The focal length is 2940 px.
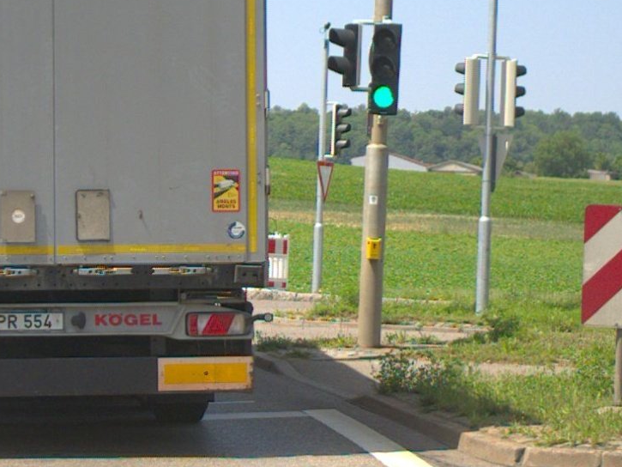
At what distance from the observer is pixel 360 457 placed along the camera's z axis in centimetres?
1743

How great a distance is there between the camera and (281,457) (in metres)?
17.5

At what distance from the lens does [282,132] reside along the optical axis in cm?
1693

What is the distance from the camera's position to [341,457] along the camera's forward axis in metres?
17.4

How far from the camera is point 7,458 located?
56.5 ft

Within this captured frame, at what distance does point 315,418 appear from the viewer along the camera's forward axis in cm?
2050

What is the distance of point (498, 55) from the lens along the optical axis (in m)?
37.5

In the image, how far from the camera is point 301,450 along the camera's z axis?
704 inches

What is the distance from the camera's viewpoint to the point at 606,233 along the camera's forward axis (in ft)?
58.9
